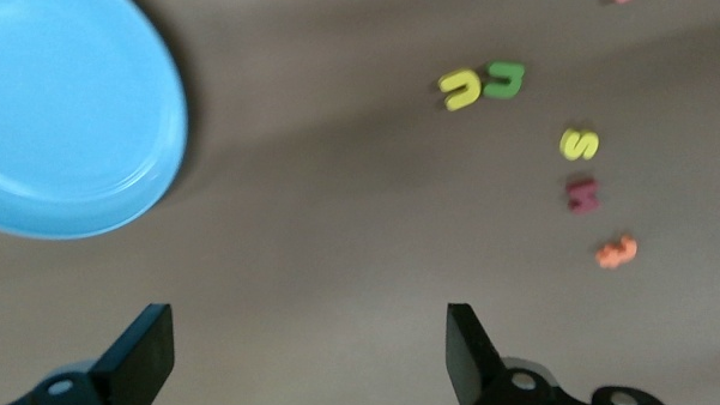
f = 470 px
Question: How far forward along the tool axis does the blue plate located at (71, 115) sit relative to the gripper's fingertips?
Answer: That'd be 14.5 centimeters.

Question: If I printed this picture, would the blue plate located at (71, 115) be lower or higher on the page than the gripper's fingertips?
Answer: The blue plate located at (71, 115) is higher in the picture.

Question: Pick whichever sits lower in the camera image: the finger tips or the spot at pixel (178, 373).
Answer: The spot at pixel (178, 373) is lower in the camera image.

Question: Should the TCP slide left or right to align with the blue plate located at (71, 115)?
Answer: Left for the blue plate located at (71, 115).

